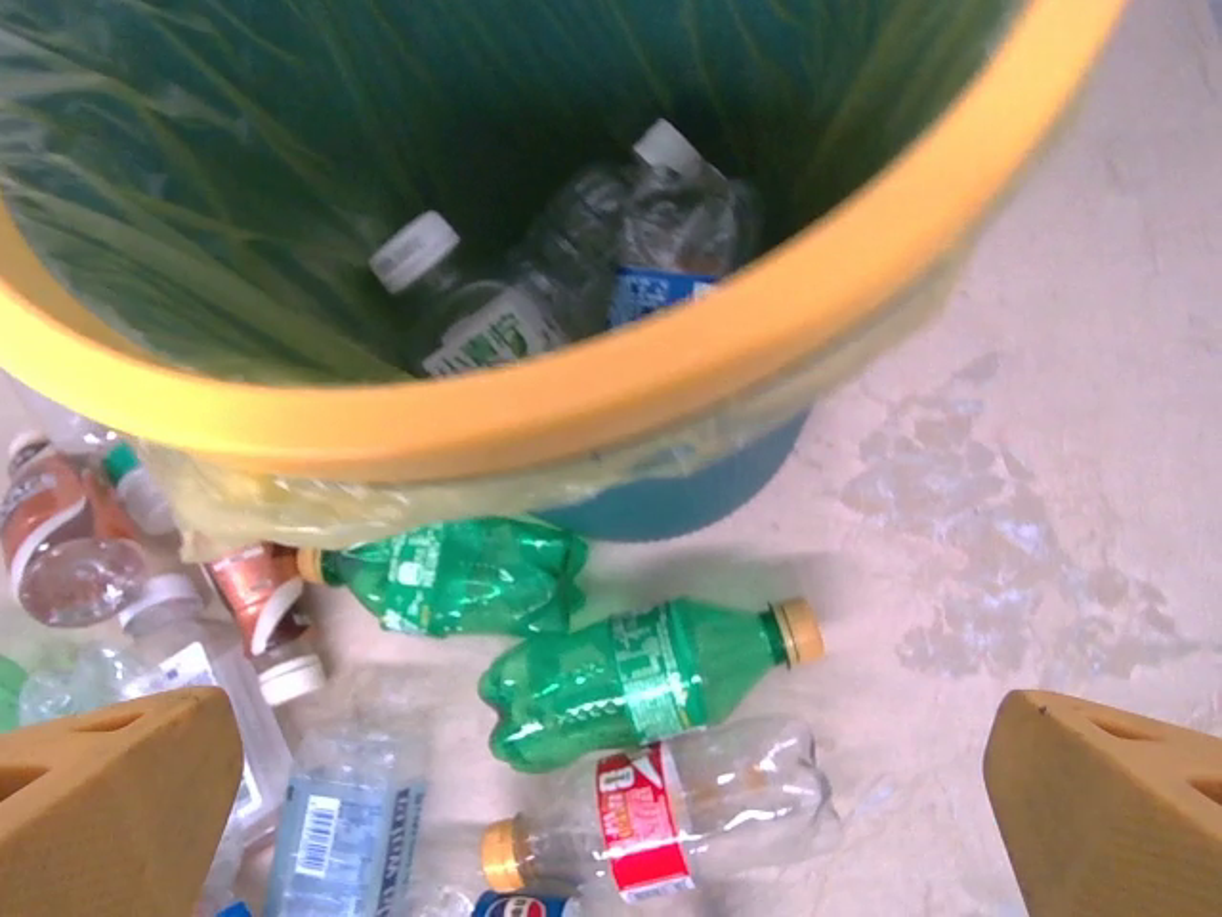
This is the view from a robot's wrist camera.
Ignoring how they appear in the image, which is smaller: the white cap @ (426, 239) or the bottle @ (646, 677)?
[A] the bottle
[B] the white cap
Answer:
B
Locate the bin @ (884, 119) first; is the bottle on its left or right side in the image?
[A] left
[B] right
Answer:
A
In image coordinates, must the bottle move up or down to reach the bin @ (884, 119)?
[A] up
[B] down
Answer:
A
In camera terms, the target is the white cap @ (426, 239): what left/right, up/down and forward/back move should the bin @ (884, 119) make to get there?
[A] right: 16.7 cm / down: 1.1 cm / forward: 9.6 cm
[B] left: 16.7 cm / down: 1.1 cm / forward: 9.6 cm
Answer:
B
